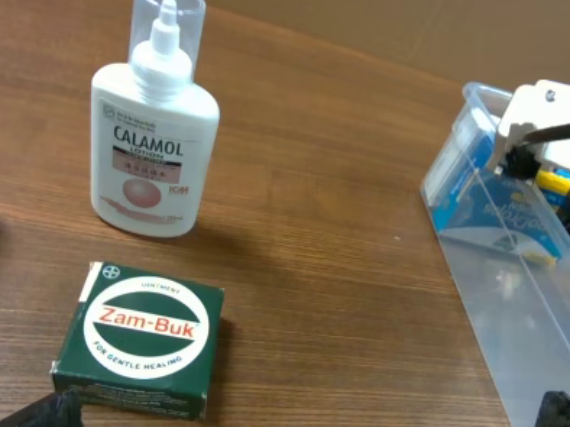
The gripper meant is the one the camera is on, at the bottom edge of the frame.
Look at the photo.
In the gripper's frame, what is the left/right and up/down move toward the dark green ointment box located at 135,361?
left 7.7 cm / down 6.2 cm

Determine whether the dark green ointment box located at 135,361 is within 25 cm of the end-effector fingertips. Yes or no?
yes

